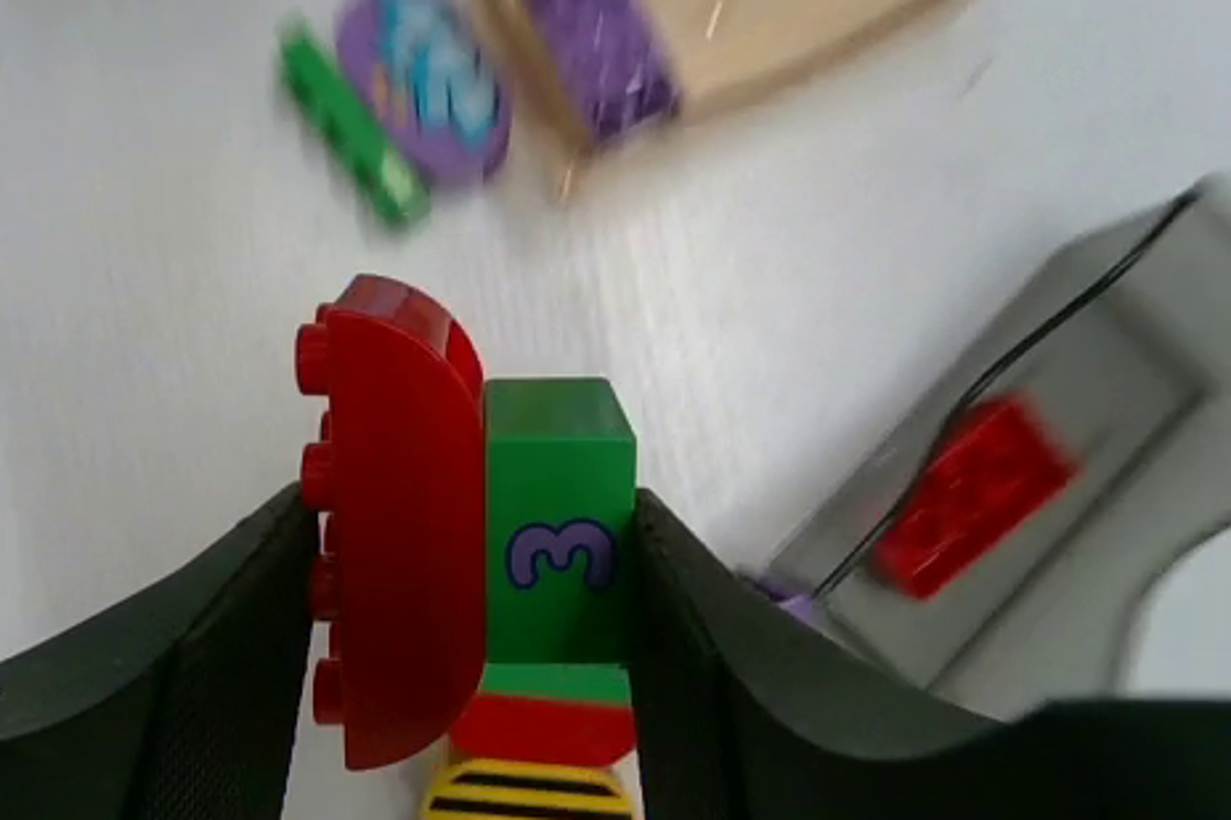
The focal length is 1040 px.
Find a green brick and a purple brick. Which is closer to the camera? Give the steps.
Green brick: pixel (558, 436), depth: about 12.9 cm
Purple brick: pixel (582, 3), depth: about 31.9 cm
Depths: 12.9 < 31.9
Answer: green brick
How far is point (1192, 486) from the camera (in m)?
0.31
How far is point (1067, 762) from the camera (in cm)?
3.5
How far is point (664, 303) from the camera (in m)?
0.34
